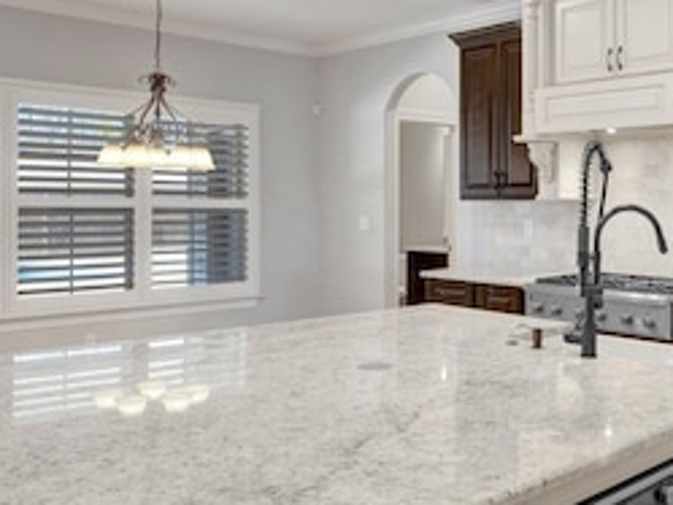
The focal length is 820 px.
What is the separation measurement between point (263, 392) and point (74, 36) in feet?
15.5

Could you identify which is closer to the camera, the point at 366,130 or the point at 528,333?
the point at 528,333

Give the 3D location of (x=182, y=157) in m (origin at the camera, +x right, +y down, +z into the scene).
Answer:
(-0.80, -0.52, 4.70)

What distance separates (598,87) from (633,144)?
0.61 meters

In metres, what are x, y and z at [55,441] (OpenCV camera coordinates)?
(-0.49, 0.34, 1.61)

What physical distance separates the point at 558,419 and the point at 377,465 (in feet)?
1.41

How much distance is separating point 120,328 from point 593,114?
12.4ft

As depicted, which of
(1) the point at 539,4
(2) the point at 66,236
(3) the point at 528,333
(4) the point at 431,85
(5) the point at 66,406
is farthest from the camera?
(4) the point at 431,85

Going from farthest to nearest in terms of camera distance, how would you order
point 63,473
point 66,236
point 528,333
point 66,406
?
point 66,236, point 528,333, point 66,406, point 63,473

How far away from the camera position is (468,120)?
523cm

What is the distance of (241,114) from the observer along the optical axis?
6.69 m

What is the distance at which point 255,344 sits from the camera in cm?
252

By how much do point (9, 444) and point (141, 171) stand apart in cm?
486

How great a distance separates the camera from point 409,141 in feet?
28.4

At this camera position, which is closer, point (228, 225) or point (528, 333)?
point (528, 333)

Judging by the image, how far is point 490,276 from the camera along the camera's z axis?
16.4ft

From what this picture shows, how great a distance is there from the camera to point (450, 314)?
3069mm

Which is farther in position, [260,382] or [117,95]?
[117,95]

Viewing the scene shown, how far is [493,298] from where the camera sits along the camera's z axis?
186 inches

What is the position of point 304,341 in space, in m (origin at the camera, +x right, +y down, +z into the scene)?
(-0.08, 0.27, 2.55)

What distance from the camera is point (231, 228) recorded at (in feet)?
22.2

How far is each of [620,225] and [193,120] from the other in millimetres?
3381

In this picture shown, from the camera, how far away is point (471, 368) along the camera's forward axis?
2.11 metres
